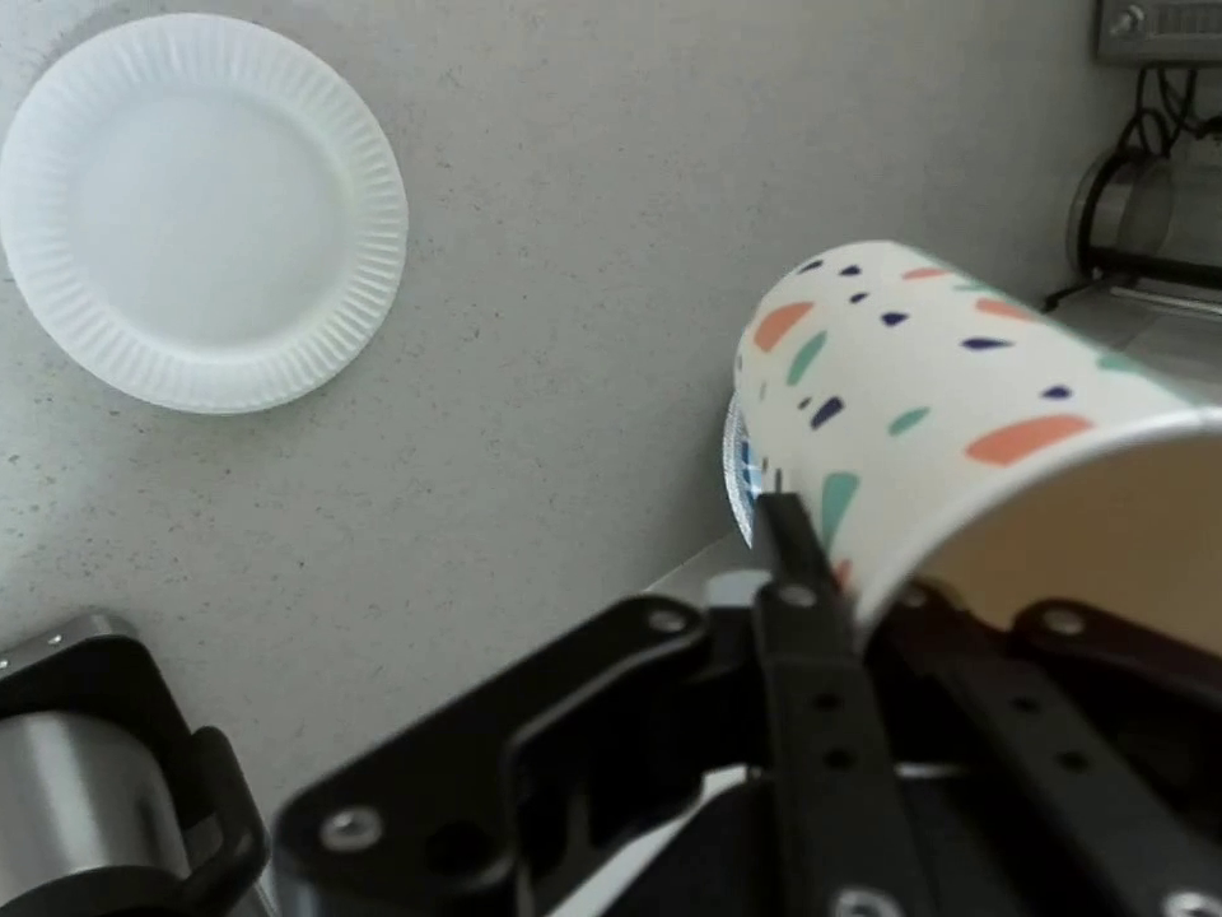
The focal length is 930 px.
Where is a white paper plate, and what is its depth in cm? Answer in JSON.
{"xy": [205, 217], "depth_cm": 55.1}
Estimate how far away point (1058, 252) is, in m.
1.219
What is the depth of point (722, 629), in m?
0.129
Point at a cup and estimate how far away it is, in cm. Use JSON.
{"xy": [926, 357], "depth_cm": 15.2}
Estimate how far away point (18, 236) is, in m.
0.491
